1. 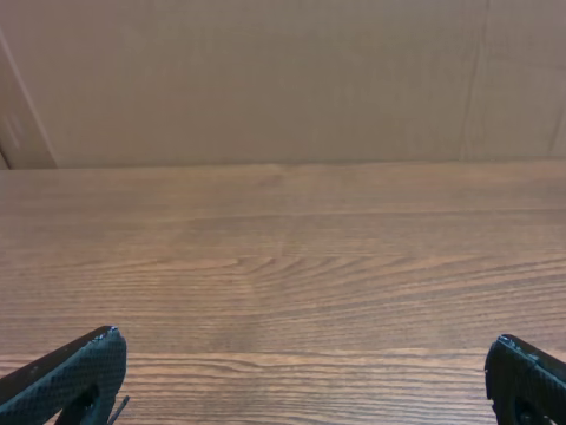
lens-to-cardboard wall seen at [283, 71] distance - 548 mm
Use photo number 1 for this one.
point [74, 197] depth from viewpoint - 559 mm
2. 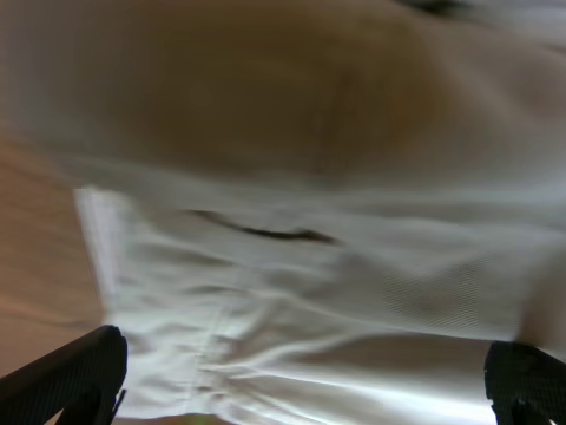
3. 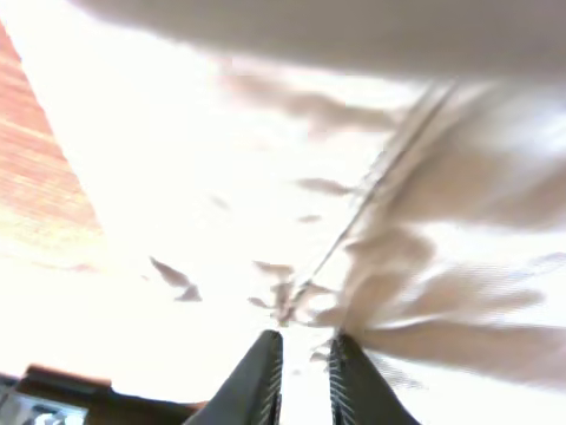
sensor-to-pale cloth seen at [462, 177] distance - 76 mm
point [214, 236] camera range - 106 mm
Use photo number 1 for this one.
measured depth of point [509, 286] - 344 mm
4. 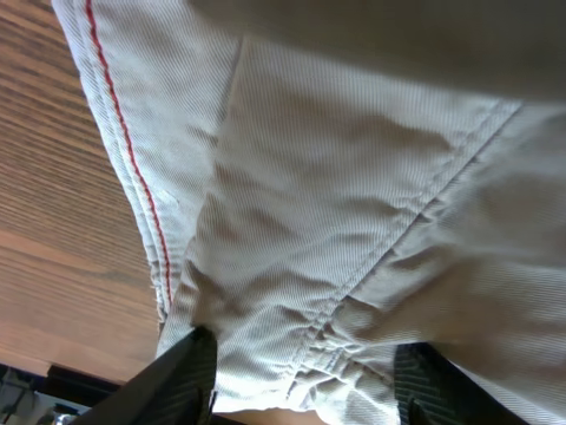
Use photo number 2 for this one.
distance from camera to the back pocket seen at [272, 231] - 143 mm
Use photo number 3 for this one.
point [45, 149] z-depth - 99 mm
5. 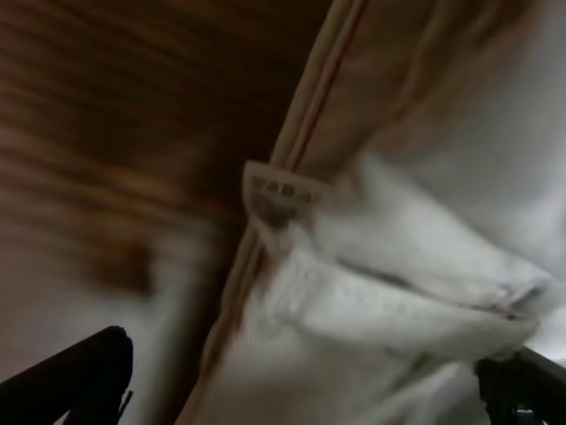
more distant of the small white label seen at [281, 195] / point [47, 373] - the small white label seen at [281, 195]
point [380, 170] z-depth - 96 mm
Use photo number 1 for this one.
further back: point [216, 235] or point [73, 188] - point [73, 188]
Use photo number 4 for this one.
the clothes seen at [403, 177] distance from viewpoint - 69 mm
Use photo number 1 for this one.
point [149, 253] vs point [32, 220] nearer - point [149, 253]
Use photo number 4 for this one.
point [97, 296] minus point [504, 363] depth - 79 mm
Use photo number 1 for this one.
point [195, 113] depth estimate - 593 mm
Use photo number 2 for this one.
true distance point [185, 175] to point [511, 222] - 110 mm
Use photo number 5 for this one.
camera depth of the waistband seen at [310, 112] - 98 mm
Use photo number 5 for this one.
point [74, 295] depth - 108 mm
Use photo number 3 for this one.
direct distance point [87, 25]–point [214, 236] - 56 mm
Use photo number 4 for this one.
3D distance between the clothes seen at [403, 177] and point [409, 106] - 14 mm
